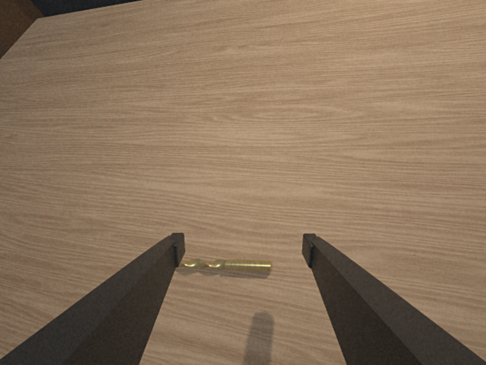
Is pixel (272, 284) less than 90 millimeters away from the gripper tips or not? (Y/N) Answer: Y.
Which of the drill bit and pixel (451, 74) has the smaller distance to the fingertips? Answer: drill bit
In the left-right direction, how far is pixel (181, 210) from the fingers in millimetres? Answer: left: 57
Determine the axial distance between the fingertips and pixel (181, 210). [millimetres] Answer: 79
